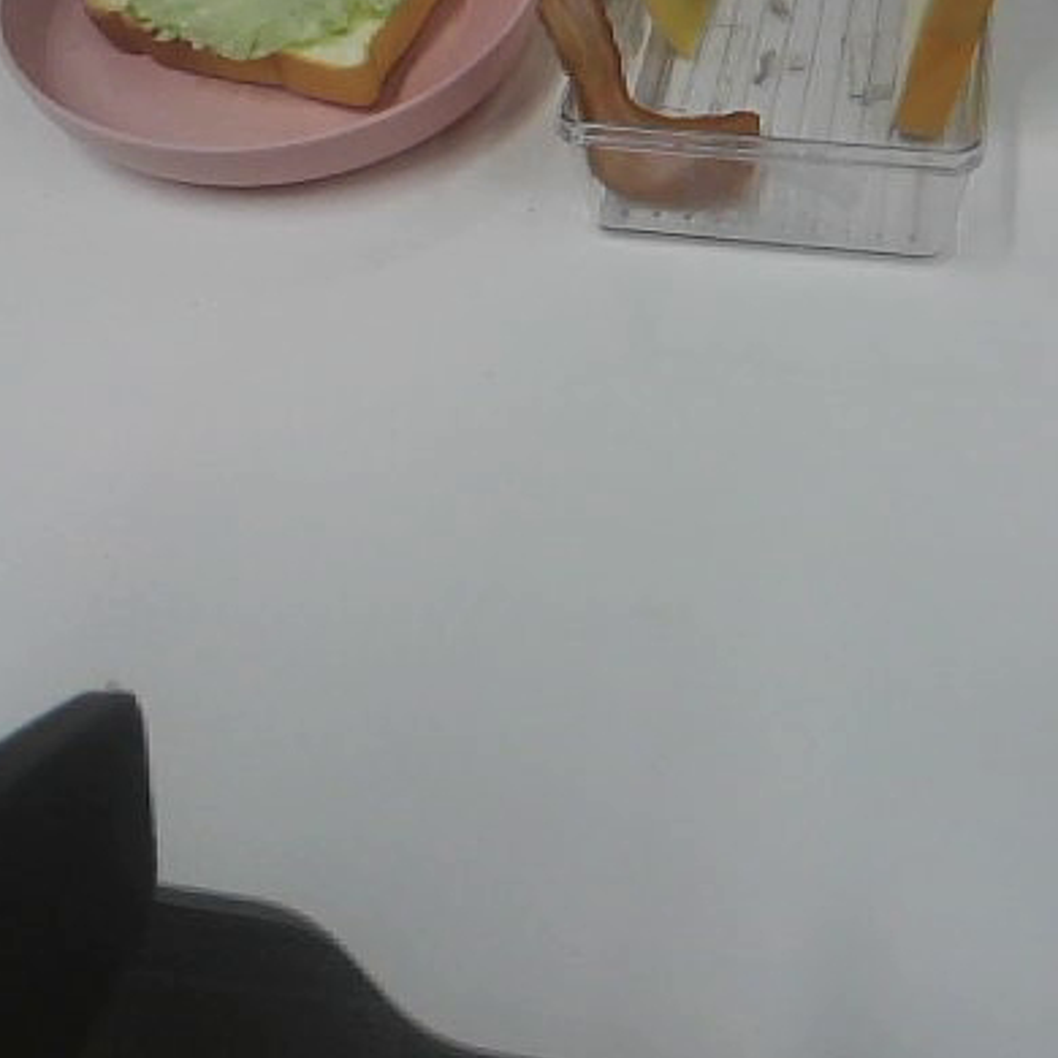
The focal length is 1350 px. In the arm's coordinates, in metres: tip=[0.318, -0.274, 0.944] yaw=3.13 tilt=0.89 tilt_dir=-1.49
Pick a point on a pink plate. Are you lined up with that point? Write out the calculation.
Pink plate: pixel (174, 126)
Where the gripper would land if lowered vertically: (753, 1055)
Gap right in the image ≈ -0.199 m
Gap up in the image ≈ 0.313 m
Image right, in the arm's axes = (cos(yaw), sin(yaw)) = (cos(3.13), sin(3.13)) = (-1.000, 0.012)
Image up, in the arm's axes = (-sin(yaw), cos(yaw)) = (-0.012, -1.000)
Move = gap right × image right + gap up × image up = -0.199 × (-1.000, 0.012) + 0.313 × (-0.012, -1.000) = (0.195, -0.315) m
New position = tip + move = (0.318, -0.274) + (0.195, -0.315) = (0.513, -0.589) m
Distance to move = √(0.195² + (-0.315)²) = 0.370 m
Lined up (within 0.02 m)? 0.370 ≥ 0.02, so no
